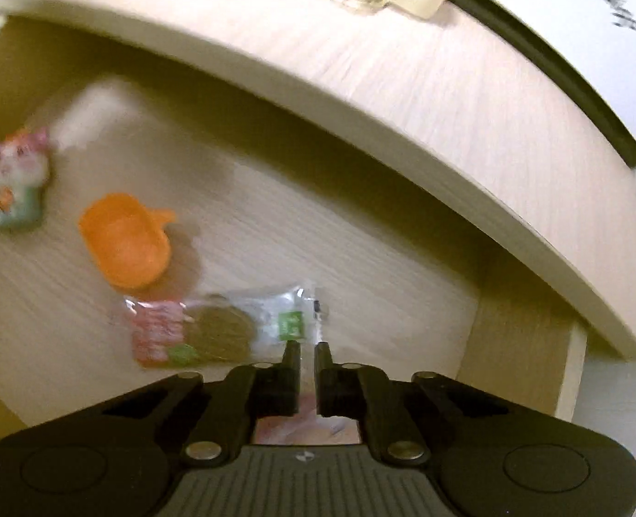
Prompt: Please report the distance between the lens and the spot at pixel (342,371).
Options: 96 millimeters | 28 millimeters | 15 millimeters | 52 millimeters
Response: 96 millimeters

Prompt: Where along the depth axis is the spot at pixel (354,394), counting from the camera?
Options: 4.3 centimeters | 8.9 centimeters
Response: 8.9 centimeters

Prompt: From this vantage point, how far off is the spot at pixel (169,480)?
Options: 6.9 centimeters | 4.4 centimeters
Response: 4.4 centimeters

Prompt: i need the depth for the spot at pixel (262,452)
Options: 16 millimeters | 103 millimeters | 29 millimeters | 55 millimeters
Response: 55 millimeters

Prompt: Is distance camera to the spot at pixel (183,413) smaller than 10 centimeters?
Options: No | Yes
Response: Yes

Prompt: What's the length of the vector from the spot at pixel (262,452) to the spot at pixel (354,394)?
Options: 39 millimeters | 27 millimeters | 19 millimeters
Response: 39 millimeters

